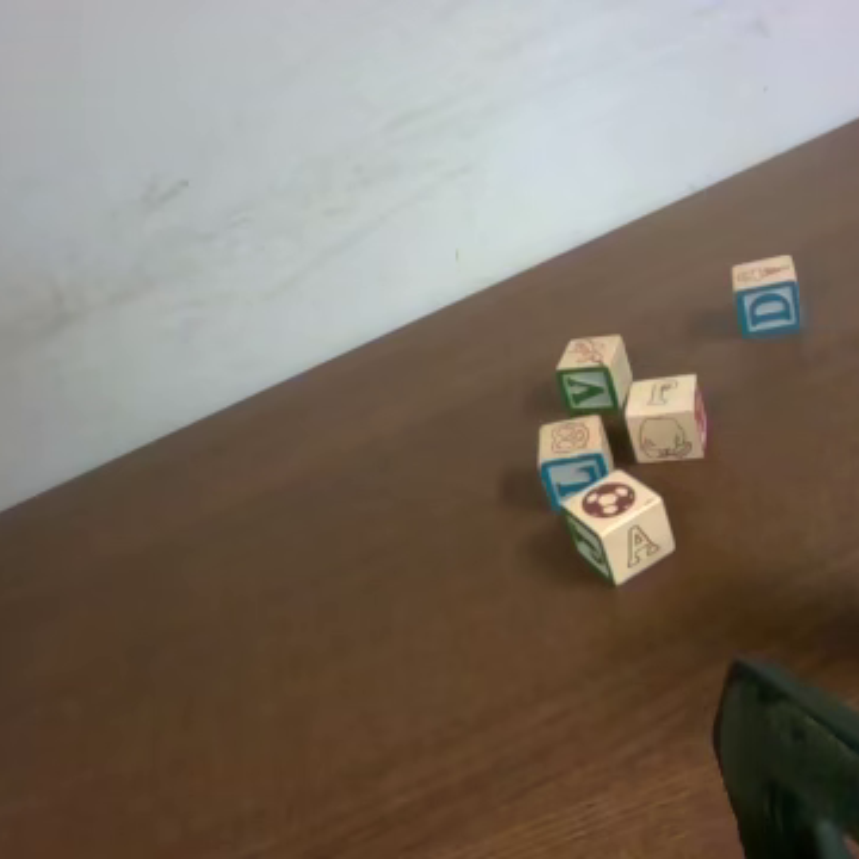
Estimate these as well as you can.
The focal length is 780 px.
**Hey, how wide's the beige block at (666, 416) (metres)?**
Maybe 0.033 m.

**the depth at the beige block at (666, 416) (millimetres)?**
Close to 352 mm.

